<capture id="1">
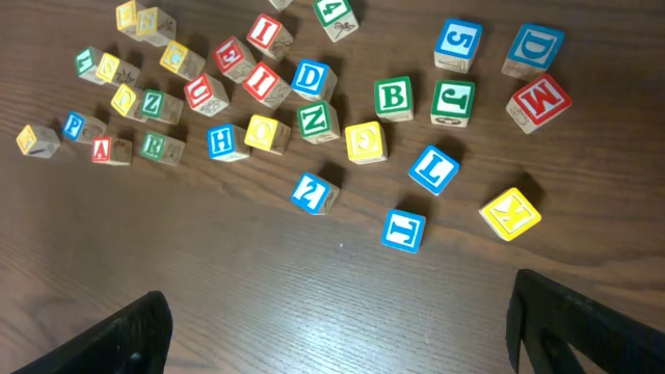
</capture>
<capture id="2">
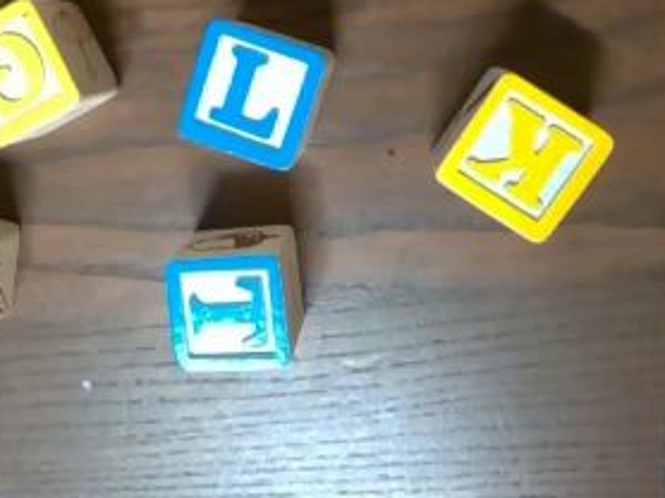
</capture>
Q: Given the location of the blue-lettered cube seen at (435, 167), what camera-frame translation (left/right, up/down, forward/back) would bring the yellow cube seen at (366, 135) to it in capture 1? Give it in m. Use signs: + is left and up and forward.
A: -0.053, -0.029, -0.020
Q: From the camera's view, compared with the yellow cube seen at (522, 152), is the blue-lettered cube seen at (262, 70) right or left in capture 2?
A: left
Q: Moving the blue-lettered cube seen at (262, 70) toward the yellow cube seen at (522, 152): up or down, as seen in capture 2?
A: down
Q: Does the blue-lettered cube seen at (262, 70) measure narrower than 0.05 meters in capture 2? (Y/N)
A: Y
